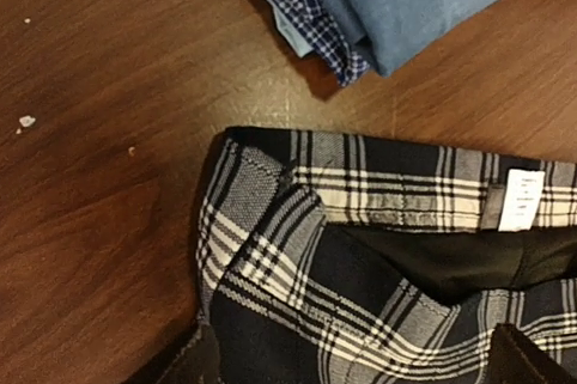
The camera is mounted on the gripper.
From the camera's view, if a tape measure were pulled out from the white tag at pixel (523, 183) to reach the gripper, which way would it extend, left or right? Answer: Left.
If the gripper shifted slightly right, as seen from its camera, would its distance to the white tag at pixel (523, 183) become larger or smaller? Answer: Smaller.
